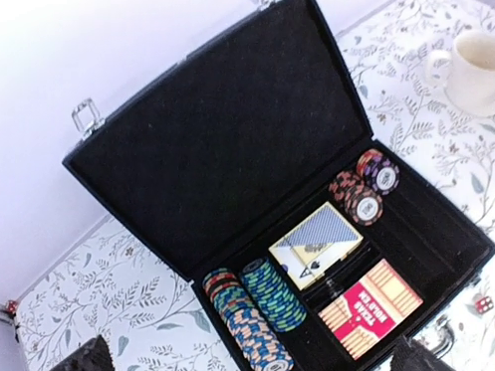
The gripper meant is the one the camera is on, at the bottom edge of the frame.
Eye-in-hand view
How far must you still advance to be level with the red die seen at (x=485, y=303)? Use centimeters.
About 15.4 cm.
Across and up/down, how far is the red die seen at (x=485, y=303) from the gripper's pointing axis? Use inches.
Right by 10.1 in, down by 6.0 in.
